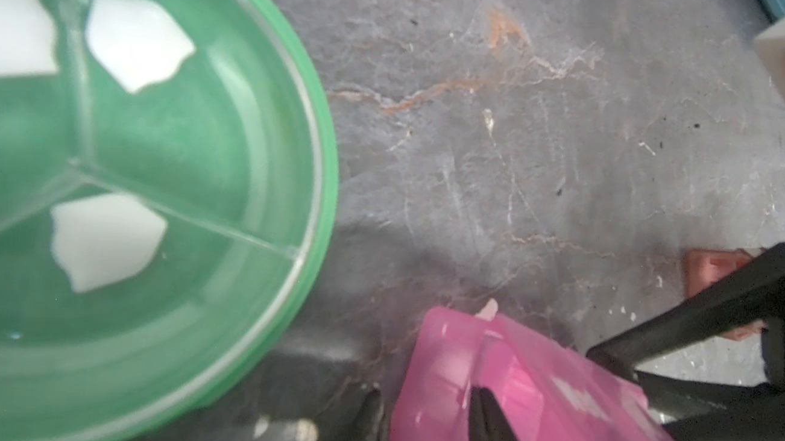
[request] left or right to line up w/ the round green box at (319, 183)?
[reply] Left.
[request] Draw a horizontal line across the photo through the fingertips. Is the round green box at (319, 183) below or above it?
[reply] Above.
